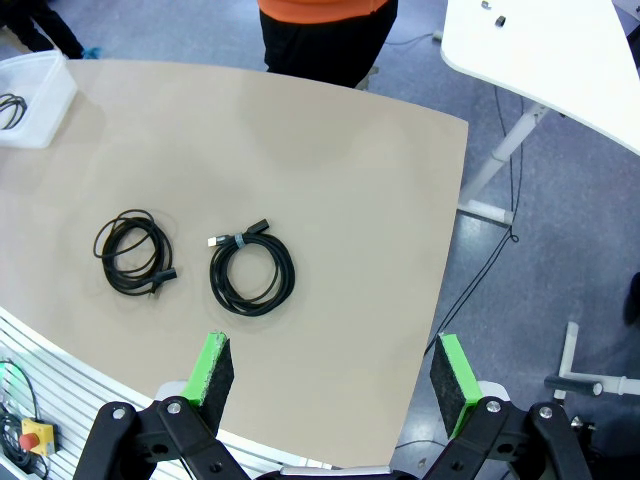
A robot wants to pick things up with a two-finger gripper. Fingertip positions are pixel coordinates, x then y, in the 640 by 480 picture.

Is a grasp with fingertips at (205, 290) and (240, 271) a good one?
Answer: Yes

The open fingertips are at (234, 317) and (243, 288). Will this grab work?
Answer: Yes

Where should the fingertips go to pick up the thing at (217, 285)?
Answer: [[262, 259], [282, 235]]

